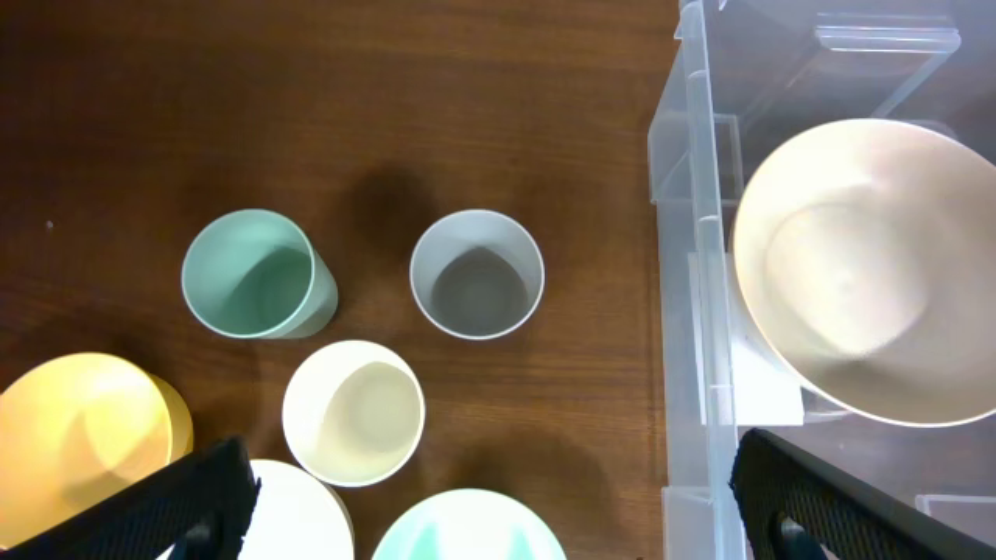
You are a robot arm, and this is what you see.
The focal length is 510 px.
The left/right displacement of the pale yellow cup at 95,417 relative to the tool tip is 28.0 cm left.
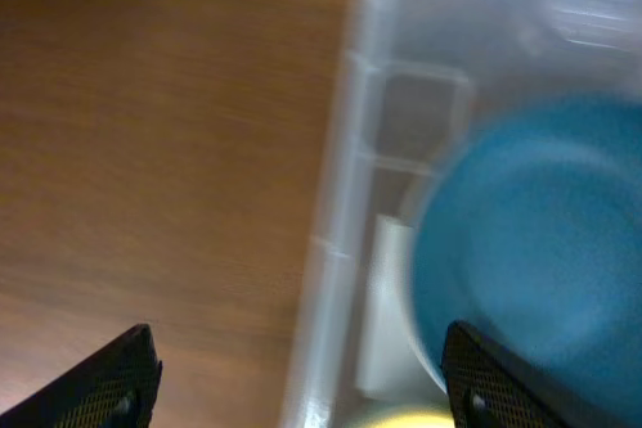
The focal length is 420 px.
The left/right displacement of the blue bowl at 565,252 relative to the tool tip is 17.1 cm right.
